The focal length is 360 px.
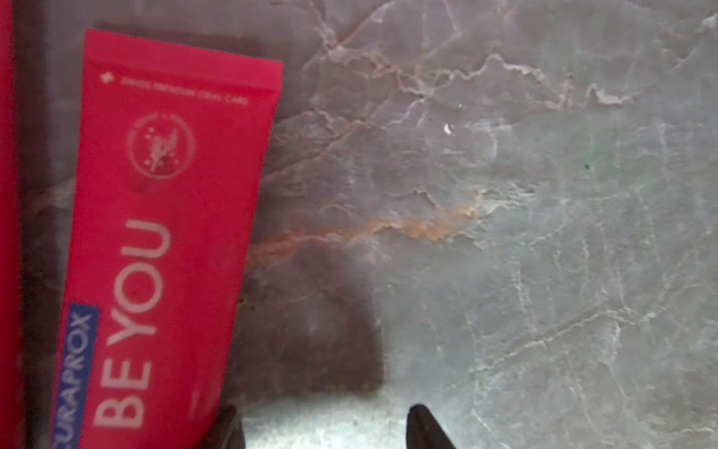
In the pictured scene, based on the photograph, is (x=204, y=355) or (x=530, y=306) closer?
(x=204, y=355)

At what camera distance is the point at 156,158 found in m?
0.074

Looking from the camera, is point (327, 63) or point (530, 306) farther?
point (530, 306)

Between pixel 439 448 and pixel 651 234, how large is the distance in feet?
0.332

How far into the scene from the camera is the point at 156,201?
7.4 cm

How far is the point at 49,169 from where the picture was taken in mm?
82

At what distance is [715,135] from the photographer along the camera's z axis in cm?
13.1

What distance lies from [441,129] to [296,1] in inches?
2.01

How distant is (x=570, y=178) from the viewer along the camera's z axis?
11.9 cm

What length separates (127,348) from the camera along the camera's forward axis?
0.072 metres

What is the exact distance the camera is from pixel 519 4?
0.109 metres

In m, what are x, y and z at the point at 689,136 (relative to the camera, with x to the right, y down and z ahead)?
(0.107, -0.027, 0.129)

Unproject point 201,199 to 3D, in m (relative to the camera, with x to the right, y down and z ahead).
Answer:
(-0.035, -0.005, 0.077)

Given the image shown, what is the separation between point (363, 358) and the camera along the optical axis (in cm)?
10.7

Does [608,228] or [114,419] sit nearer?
[114,419]

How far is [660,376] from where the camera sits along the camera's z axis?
0.136 m

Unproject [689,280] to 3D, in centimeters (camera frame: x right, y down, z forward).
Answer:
(11.1, 1.8, 13.5)

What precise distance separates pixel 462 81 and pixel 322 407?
3.80 inches

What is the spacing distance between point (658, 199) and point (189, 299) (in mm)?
146

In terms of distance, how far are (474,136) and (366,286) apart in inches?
2.03

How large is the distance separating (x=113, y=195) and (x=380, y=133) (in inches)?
2.65
